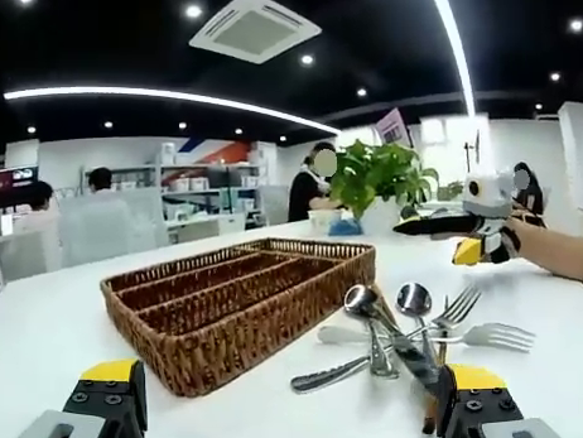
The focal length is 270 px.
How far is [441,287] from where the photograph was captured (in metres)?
0.309

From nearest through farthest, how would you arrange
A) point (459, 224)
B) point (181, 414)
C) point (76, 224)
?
point (181, 414)
point (459, 224)
point (76, 224)

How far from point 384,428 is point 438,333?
122mm

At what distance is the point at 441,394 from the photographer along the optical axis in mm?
77

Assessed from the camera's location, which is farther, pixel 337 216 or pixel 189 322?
pixel 337 216

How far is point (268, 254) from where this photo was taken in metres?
0.424

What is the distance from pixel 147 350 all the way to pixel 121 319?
0.066 metres

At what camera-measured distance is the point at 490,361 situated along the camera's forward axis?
0.458 feet

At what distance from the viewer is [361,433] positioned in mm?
107

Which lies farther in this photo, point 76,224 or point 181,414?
point 76,224

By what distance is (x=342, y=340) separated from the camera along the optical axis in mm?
213

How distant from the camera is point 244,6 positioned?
1.474m

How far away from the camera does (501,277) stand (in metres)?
0.305

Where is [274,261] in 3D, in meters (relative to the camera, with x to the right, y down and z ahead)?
(-0.026, 0.066, 0.409)

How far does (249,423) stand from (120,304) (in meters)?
0.163

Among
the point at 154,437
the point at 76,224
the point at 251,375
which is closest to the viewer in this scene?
the point at 154,437

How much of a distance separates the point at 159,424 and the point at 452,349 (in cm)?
22.3

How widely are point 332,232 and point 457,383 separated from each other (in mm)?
796

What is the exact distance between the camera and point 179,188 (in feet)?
11.100

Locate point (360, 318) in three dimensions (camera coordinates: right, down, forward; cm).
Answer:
(7.2, 10.3, 25.8)

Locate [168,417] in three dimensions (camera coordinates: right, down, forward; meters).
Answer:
(-0.079, 0.123, 0.120)

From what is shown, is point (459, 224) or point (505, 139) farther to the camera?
point (505, 139)

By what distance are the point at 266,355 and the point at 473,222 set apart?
1.094 ft
